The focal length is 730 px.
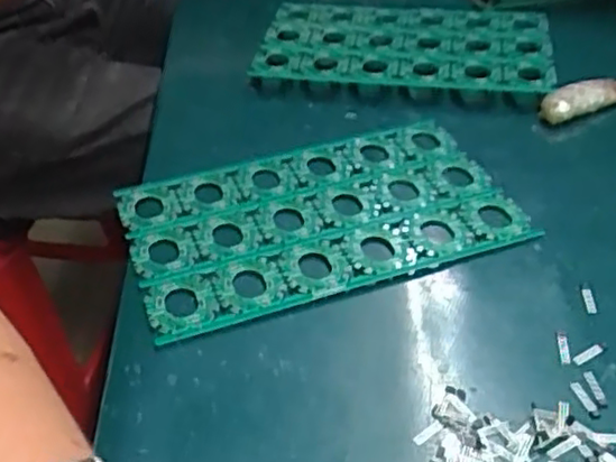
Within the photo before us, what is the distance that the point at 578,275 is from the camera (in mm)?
368

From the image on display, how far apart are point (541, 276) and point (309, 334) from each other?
4.88 inches

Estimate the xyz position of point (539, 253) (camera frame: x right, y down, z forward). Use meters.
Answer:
(0.120, 0.012, 0.381)

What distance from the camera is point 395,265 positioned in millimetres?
370

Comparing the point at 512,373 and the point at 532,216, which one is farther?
the point at 532,216

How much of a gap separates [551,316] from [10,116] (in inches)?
21.62

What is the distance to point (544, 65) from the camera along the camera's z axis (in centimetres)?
53.0

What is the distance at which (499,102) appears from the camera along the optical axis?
1.666 feet

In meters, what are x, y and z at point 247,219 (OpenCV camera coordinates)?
(-0.033, -0.006, 0.399)

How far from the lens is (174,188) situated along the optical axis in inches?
16.49

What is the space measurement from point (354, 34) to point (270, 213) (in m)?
0.228

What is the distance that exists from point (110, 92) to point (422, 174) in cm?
37.6

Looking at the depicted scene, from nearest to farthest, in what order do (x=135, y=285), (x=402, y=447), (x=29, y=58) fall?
(x=402, y=447) → (x=135, y=285) → (x=29, y=58)

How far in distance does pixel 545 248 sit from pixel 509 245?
19 mm

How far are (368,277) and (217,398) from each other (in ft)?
0.329

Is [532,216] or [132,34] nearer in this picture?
[532,216]

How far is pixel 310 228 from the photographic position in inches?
15.46

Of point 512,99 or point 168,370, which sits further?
point 512,99

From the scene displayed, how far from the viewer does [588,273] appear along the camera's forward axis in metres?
0.371

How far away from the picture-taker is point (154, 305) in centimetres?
34.8

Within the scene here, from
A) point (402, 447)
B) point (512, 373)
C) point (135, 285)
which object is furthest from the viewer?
point (135, 285)

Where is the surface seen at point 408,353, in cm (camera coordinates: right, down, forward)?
(4.5, 5.5, 32.7)

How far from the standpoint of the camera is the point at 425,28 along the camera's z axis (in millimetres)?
602
